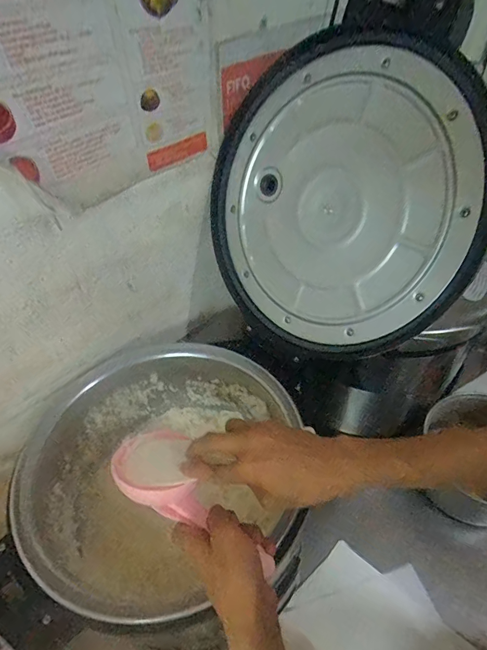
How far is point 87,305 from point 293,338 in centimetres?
28.7

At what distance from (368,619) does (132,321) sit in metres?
0.622

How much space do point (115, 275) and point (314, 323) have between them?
28.1 cm

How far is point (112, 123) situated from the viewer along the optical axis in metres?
0.448

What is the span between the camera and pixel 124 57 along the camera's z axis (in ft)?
1.394

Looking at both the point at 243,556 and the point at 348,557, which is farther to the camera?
the point at 348,557

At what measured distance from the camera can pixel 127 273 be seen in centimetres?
56.1

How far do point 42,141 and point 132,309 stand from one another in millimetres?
251

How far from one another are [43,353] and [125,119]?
0.309 m

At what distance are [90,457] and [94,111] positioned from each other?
1.508ft

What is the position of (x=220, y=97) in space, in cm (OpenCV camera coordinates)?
(-2.8, -28.9, 52.6)

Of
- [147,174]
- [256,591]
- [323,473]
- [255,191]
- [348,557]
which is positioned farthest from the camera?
[348,557]

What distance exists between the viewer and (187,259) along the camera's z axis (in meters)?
0.623

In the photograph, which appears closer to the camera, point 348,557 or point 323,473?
point 323,473

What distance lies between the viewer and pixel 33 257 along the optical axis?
461 mm

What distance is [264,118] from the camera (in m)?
0.519

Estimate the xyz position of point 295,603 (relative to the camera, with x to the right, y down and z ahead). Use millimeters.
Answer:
(88, 475, 616)

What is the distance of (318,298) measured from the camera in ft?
1.724

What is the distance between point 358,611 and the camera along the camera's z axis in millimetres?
601

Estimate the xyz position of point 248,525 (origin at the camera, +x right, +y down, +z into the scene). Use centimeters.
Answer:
(0.5, 20.0, 36.8)

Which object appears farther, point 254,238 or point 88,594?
point 254,238

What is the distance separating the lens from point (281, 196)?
52.6cm

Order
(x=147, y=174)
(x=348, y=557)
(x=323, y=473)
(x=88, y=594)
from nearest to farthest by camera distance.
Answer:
1. (x=323, y=473)
2. (x=88, y=594)
3. (x=147, y=174)
4. (x=348, y=557)
